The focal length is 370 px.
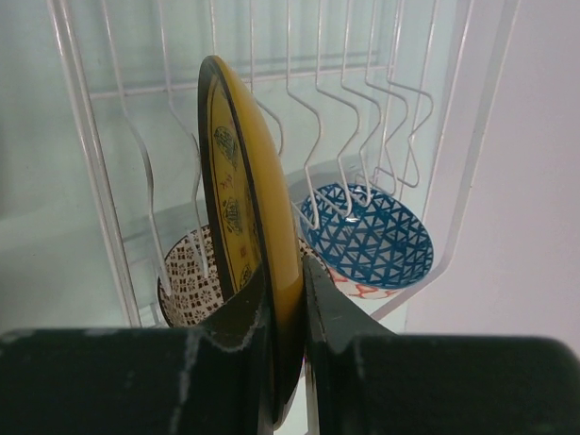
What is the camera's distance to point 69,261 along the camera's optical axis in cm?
23.3

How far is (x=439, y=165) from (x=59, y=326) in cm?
47.0

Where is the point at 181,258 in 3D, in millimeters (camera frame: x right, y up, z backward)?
(-68, -25, -231)

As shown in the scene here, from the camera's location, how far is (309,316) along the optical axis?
0.083 metres

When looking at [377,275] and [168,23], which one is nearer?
[168,23]

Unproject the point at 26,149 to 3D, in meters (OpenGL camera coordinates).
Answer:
(-0.141, 0.037, -0.197)

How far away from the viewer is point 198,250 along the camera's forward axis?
0.784 feet

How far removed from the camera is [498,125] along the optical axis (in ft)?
1.420

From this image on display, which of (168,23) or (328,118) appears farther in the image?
(328,118)

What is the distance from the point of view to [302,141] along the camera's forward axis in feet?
1.055

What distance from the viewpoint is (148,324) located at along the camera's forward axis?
0.287 metres

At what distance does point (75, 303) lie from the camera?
246 millimetres

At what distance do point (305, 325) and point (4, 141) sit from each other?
0.198 meters

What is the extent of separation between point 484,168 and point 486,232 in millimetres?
89

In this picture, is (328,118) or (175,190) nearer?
(175,190)

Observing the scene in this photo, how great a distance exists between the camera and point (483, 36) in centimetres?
40.9

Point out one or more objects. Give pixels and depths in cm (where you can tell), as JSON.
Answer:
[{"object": "blue-white mosaic bowl", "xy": [369, 237], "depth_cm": 35.1}, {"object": "small yellow plate", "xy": [242, 176]}]

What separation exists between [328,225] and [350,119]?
10.4 centimetres
